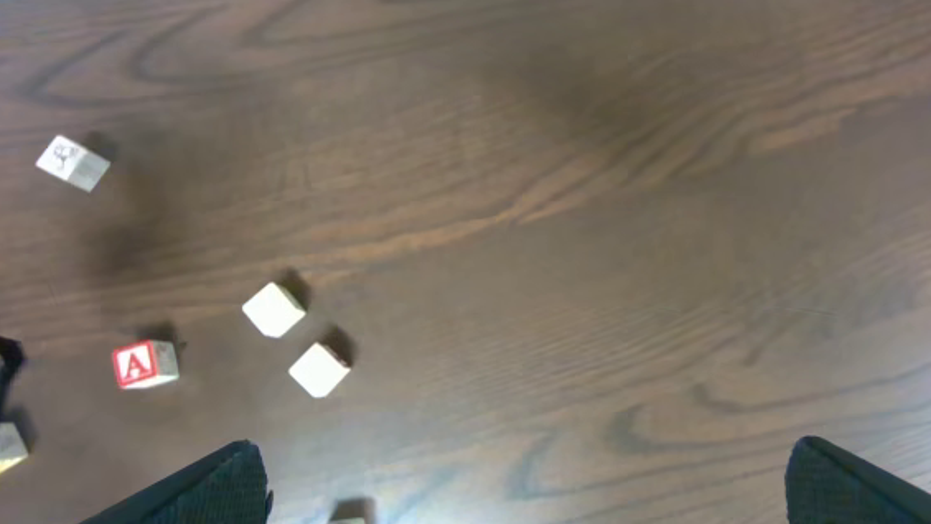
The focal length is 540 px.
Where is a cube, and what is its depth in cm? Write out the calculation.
Location: (144, 361)
Edges: (141, 343), (149, 385)
Span in pixels = sqrt((149 - 141)^2 + (385 - 343)^2) = 43 px
Real span: about 3.3 cm
Distance from the camera = focal length * real span / span in pixels = 540 * 3.3 / 43 = 41.4 cm
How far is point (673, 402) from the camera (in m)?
0.453
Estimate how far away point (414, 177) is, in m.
0.479
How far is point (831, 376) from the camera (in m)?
0.463
